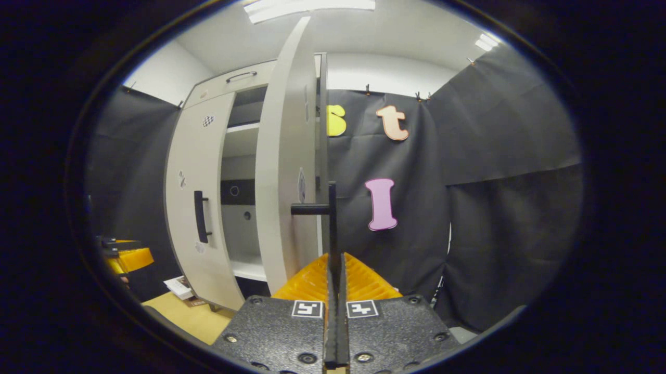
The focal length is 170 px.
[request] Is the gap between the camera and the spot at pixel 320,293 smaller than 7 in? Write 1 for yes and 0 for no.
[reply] 1
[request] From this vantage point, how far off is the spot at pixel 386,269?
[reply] About 899 mm from the camera.
